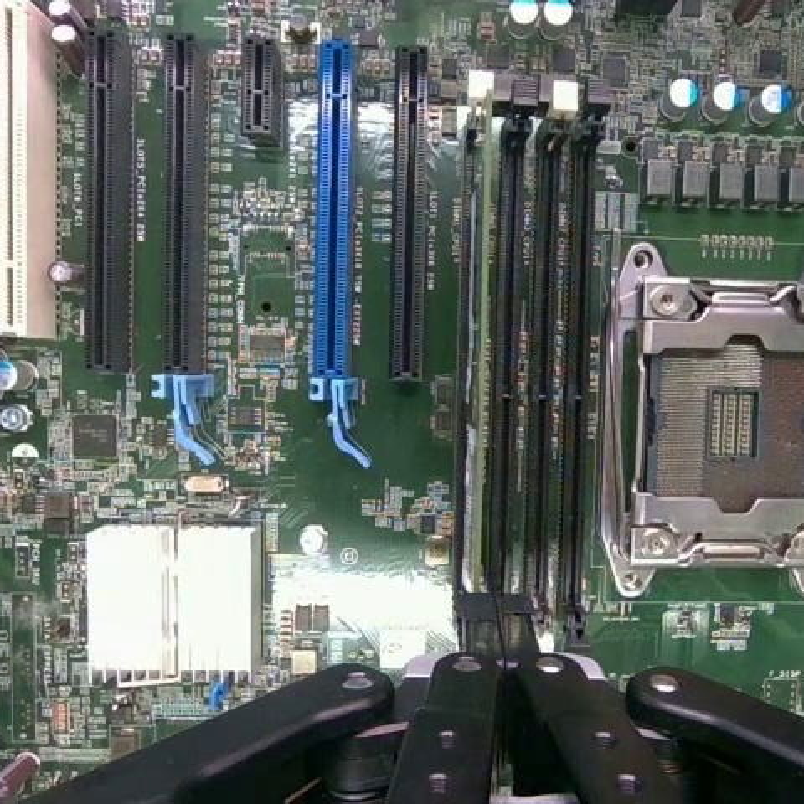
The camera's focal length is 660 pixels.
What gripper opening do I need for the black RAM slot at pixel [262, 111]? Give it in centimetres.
1.1cm
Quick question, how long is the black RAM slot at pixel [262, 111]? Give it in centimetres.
2.8cm
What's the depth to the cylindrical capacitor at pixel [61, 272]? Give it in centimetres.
17.1cm
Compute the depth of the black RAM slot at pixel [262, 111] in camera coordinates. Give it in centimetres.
17.5cm
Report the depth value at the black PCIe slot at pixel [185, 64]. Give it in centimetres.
17.5cm
